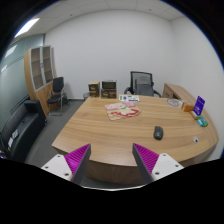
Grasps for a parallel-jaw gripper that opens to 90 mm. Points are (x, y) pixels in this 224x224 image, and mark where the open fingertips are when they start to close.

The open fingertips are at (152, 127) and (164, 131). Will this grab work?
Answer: Yes

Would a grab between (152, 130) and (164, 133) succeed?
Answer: Yes

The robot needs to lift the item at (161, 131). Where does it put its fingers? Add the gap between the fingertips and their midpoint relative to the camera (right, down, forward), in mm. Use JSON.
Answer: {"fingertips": [[152, 131], [164, 134]], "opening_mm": 83, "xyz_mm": [278, 130, 464]}

